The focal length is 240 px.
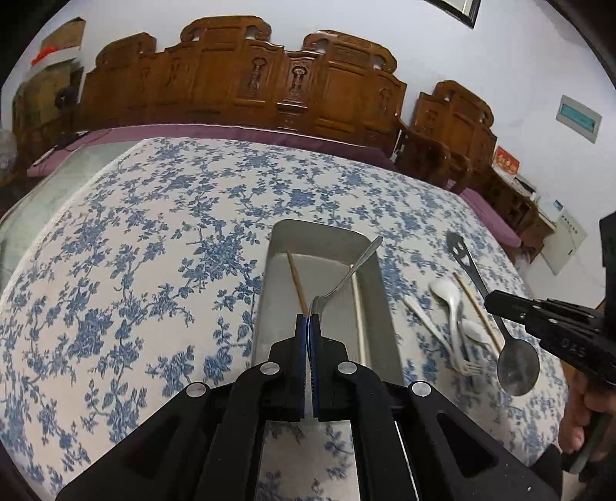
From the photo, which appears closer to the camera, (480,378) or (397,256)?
(480,378)

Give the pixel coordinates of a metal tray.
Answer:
(277, 247)

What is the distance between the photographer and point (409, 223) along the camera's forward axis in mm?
454

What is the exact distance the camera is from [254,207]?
37.1cm

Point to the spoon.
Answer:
(475,276)

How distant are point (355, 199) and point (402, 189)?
204 millimetres

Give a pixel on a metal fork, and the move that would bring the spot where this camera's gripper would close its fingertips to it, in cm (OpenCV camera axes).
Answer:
[346,276], offset (4.7, -1.8, 14.8)

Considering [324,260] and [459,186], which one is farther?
[459,186]

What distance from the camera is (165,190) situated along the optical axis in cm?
35.4

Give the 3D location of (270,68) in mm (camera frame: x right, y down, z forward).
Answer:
(-192, -1013, 921)

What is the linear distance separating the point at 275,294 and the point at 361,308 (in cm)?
10.2

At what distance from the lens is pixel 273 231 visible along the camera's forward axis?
259 millimetres

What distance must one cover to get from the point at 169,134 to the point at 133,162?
0.623m

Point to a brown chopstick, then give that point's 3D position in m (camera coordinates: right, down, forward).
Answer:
(477, 308), at (0.289, 0.079, 0.321)

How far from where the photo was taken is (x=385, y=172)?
64.2 centimetres

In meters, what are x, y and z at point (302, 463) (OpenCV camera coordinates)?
(-0.004, 0.167, 0.145)

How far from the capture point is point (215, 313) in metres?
0.229

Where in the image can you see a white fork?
[427,320]

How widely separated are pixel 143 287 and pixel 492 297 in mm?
349

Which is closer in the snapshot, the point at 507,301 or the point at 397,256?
the point at 507,301

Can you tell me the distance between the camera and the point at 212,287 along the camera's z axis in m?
0.250

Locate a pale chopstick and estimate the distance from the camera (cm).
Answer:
[359,312], 26.6 cm

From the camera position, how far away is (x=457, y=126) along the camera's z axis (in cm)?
110.6
